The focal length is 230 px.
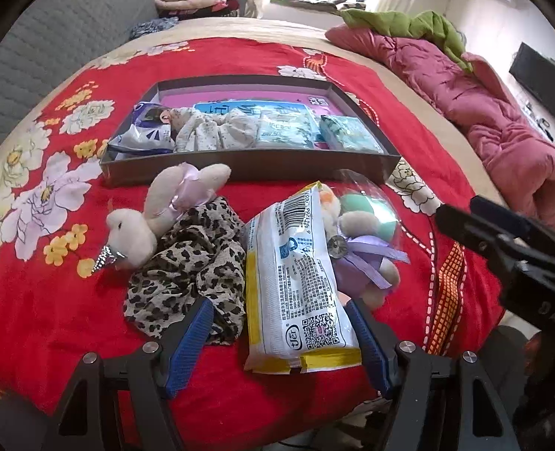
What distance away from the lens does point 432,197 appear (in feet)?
0.694

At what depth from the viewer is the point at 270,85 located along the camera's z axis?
33.3cm

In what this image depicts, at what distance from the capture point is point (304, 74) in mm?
410

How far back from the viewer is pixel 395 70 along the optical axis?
69.9 centimetres

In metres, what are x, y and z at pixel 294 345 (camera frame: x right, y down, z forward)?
(0.008, 0.056, 0.098)

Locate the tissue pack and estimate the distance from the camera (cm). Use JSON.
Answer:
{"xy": [300, 282], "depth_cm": 11.5}

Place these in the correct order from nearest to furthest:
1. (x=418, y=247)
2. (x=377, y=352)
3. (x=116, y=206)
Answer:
(x=377, y=352), (x=116, y=206), (x=418, y=247)

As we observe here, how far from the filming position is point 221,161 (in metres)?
0.183

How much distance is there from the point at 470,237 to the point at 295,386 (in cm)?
13.6

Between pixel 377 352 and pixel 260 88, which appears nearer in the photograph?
pixel 377 352

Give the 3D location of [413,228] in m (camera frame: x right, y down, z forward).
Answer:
(0.139, 0.002, 0.207)

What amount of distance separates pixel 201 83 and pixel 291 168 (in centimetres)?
24.5

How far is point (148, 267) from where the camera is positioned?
12.7 centimetres

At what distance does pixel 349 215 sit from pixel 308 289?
73 mm

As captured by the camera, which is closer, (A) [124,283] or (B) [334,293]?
(B) [334,293]

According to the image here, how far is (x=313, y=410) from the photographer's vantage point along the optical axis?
11.3 cm

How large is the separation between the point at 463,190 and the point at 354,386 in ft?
1.132

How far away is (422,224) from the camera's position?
21.1 cm
